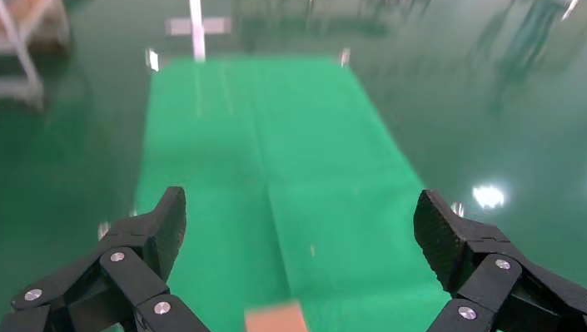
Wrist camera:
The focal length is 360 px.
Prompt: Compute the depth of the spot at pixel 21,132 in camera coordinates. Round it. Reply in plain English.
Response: Maybe 1.56 meters.

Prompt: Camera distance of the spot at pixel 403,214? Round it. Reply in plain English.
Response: Roughly 0.66 meters from the viewpoint.

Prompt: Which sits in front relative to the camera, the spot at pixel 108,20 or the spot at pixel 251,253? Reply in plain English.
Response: I'd say the spot at pixel 251,253.

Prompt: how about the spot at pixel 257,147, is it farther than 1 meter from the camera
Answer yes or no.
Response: no

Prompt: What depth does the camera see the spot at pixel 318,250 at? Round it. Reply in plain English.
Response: Close to 0.61 meters.

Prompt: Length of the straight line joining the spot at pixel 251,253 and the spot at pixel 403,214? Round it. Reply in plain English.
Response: Just about 0.28 meters.

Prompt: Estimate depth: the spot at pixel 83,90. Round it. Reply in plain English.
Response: Close to 1.80 meters.

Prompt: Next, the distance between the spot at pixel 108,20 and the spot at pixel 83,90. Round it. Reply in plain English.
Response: About 0.87 meters, straight-line.

